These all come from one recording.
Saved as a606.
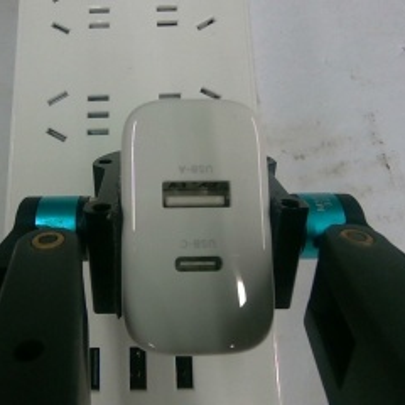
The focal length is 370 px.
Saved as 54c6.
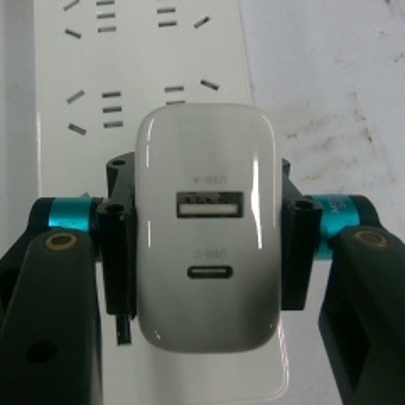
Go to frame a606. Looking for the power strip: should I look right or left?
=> left
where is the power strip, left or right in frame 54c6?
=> left
